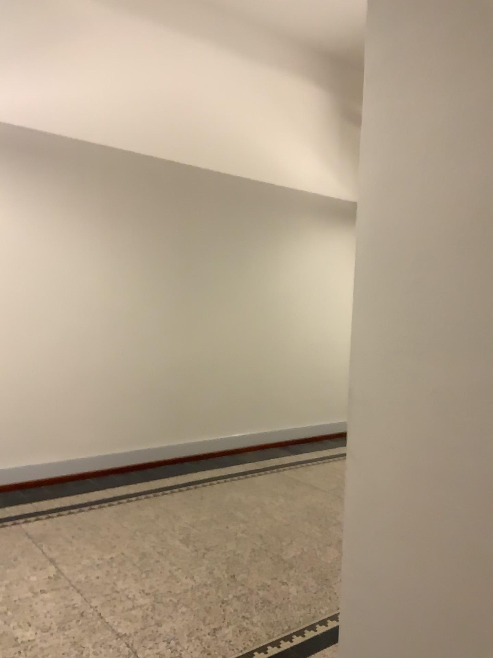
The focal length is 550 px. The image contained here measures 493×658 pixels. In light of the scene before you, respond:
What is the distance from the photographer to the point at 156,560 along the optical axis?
334 centimetres

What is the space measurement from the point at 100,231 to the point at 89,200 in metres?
0.28

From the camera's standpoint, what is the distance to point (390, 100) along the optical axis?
71.7 inches

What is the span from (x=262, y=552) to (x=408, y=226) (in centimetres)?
253

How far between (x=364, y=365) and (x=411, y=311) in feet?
0.86

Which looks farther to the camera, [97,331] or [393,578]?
[97,331]

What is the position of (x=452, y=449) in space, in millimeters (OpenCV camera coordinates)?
(600, 372, 1604)

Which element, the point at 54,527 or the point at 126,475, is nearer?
the point at 54,527

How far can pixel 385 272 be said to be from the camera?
1.82m

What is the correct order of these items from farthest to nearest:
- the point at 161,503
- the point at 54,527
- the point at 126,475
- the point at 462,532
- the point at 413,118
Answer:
the point at 126,475
the point at 161,503
the point at 54,527
the point at 413,118
the point at 462,532

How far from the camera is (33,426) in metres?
4.68

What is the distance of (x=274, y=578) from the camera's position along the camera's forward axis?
319 cm

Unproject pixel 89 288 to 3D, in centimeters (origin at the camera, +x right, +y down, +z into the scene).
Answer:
(-139, -30, 492)

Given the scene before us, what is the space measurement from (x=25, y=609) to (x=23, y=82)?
3864mm

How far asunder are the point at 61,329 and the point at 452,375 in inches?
152

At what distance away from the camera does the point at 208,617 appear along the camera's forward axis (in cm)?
278

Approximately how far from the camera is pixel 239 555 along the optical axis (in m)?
3.46

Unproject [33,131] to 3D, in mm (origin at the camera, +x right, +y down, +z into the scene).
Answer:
(-1757, -1578, 4574)

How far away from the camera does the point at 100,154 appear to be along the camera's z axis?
4.98m

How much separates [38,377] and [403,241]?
3.77 meters

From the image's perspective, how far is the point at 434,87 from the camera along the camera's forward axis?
1680 mm

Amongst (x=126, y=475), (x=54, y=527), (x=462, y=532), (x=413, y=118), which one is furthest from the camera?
(x=126, y=475)

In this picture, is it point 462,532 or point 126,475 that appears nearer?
point 462,532
